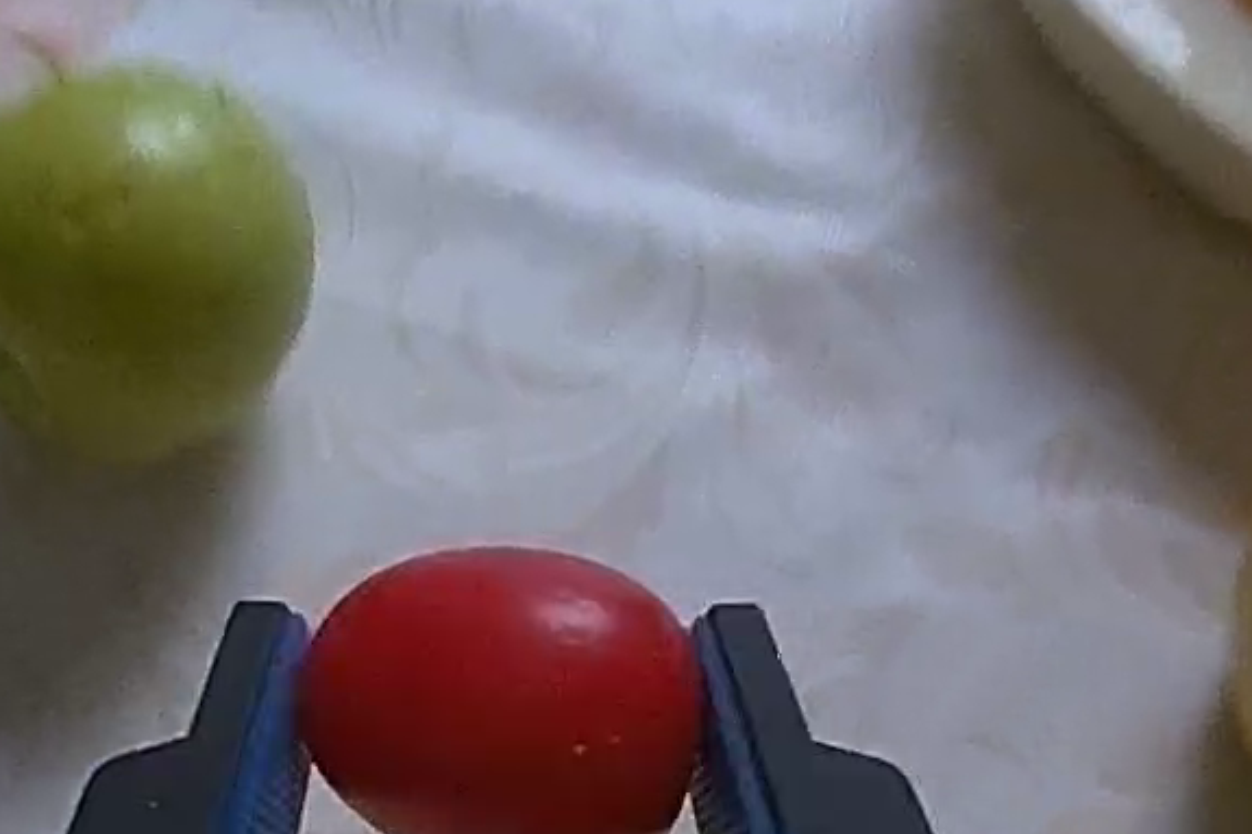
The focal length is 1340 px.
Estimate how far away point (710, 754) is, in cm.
10.1
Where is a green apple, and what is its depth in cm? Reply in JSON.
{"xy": [116, 273], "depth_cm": 16.0}
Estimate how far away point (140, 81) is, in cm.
17.8
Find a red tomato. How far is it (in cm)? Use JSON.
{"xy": [504, 706], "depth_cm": 9.9}
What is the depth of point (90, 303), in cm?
16.1
